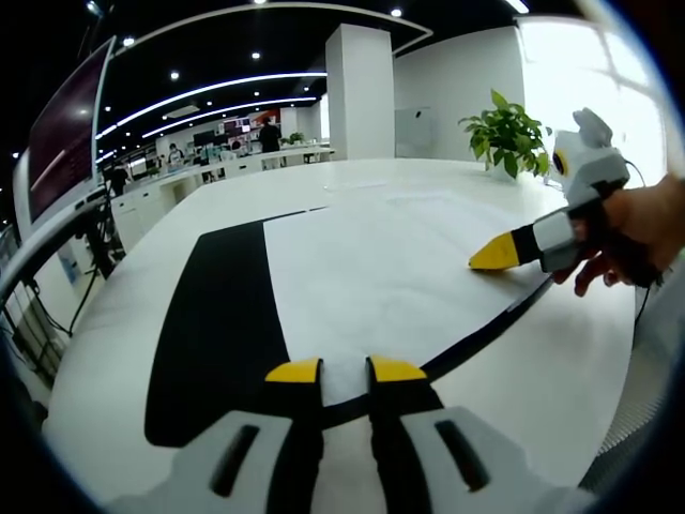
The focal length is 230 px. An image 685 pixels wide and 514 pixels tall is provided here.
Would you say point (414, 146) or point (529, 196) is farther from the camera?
point (414, 146)

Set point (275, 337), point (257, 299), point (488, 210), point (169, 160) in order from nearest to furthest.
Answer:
point (275, 337) → point (257, 299) → point (488, 210) → point (169, 160)

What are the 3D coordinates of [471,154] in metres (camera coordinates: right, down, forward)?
(1.590, -1.287, 2.303)

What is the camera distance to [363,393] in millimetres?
104

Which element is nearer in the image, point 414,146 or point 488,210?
point 488,210

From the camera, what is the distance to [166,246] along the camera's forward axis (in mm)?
287

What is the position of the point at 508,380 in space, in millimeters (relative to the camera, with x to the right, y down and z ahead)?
(100, 76, 95)

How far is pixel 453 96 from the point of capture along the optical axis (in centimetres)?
220.7

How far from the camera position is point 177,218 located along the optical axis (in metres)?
0.42

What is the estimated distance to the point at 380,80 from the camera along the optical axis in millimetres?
2267

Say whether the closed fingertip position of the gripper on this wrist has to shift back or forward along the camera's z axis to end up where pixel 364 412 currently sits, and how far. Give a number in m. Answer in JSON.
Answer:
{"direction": "back", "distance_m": 0.020}

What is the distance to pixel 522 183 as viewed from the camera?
27.40 inches

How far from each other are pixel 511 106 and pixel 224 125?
16.646 ft

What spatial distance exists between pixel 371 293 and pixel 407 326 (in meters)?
0.04

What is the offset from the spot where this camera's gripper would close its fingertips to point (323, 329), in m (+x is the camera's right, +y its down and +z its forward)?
(-0.018, -0.010, 0.029)

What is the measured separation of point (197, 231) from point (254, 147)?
4.62 meters

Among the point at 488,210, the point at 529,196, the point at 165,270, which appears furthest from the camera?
the point at 529,196

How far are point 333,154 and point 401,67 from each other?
2235 millimetres

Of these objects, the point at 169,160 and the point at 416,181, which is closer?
the point at 416,181

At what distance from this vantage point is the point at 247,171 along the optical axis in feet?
6.58

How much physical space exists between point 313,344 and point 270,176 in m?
0.77

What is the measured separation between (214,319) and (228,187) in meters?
0.66

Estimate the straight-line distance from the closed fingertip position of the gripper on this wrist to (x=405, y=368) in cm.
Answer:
3.1

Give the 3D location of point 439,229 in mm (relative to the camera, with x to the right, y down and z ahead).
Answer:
(115, -34, 258)

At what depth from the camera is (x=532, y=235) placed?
4.86 inches

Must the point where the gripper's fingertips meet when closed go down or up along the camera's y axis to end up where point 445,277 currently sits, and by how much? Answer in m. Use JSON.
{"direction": "up", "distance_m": 0.041}

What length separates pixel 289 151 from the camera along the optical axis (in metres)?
2.49
